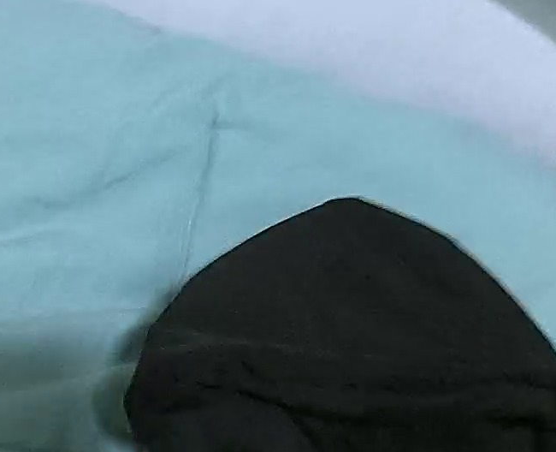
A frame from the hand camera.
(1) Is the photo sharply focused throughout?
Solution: No, the photo appears rather soft, with little fine detail visible.
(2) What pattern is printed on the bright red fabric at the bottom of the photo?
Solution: The fabric at the bottom is black rather than red, and no printed pattern is visible on it.
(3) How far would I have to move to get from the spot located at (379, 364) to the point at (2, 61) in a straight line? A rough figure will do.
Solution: Around 260 millimeters.
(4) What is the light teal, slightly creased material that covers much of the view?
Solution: A piece of fabric, possibly a sheet.
